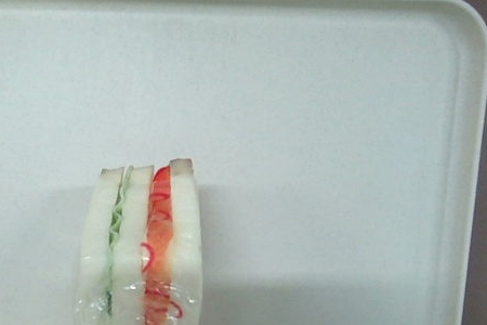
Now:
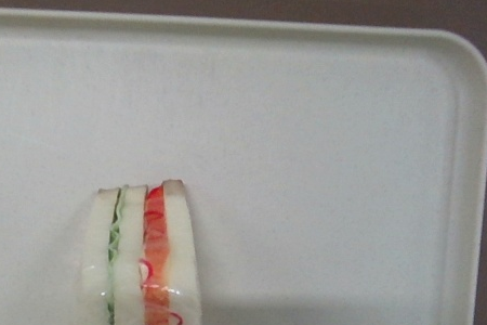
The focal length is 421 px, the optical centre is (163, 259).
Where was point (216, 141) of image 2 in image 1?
[238, 103]
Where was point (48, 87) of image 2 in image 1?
[85, 55]
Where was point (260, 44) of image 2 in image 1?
[277, 12]
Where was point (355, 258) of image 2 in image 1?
[363, 207]
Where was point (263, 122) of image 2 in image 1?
[280, 85]
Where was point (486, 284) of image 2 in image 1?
[480, 229]
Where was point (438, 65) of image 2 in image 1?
[442, 27]
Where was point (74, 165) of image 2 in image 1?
[110, 127]
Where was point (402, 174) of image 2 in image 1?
[406, 131]
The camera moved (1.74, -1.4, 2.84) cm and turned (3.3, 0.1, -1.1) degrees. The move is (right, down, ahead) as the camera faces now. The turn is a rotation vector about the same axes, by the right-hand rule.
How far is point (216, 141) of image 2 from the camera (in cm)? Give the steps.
Same point in image 1: (238, 103)
Lens distortion: small
Without the rotation = (238, 103) rotated by (-3.3, -0.1, 1.1) degrees = (239, 131)
Shift in x = 239 − 216 = 23 px
Pixels from centre = 239 − 163 = 76 px
Depth = (focal length × move right − pixels from centre × move ahead) ÷ shift = (421 × 1.74 − 76 × 2.84) ÷ 23 = (732.54 − 215.84) ÷ 23 = 516.7 ÷ 23 = 22.5 cm
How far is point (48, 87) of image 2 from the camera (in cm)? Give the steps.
Same point in image 1: (85, 55)
Lens distortion: small
Without the rotation = (85, 55) rotated by (-3.3, -0.1, 1.1) degrees = (90, 83)
Shift in x = 90 − 48 = 42 px
Pixels from centre = 90 − 163 = -73 px
Depth = (focal length × move right − pixels from centre × move ahead) ÷ shift = (421 × 1.74 − (-73) × 2.84) ÷ 42 = (732.54 − (-207.32)) ÷ 42 = 939.86 ÷ 42 = 22.4 cm
